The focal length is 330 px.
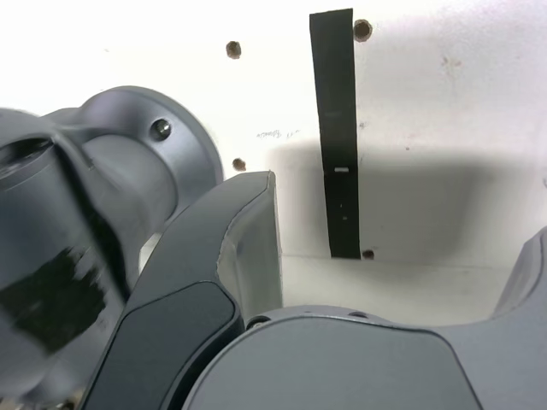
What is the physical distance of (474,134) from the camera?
6.48 inches

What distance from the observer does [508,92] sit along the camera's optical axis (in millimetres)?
151

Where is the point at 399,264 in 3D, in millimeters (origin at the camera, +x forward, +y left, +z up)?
(221, -85, -39)

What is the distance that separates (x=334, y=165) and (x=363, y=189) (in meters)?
0.023

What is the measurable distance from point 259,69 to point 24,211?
0.406 feet

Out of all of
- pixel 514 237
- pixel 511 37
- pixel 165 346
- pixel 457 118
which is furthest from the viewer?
pixel 514 237

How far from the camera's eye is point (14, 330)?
0.120m

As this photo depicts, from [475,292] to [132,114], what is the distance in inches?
9.52

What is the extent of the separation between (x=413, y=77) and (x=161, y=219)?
15.5cm

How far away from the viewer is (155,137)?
19.2 cm

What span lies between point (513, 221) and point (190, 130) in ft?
0.623

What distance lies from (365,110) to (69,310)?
16.5cm

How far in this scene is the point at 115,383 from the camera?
5.8cm

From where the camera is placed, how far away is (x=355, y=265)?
23.1cm

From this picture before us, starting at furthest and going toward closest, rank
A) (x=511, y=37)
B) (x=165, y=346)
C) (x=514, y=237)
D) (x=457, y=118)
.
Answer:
(x=514, y=237) > (x=457, y=118) > (x=511, y=37) > (x=165, y=346)

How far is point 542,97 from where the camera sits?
149mm

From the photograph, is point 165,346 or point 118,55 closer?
point 165,346

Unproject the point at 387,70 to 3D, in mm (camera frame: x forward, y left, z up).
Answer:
(159, -56, 65)

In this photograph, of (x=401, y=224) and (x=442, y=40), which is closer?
(x=442, y=40)

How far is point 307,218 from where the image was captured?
219 mm

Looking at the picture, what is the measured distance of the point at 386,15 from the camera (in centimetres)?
14.7

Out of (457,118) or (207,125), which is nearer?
(457,118)

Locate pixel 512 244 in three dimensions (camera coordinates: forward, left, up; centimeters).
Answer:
(19.2, -14.0, -2.3)
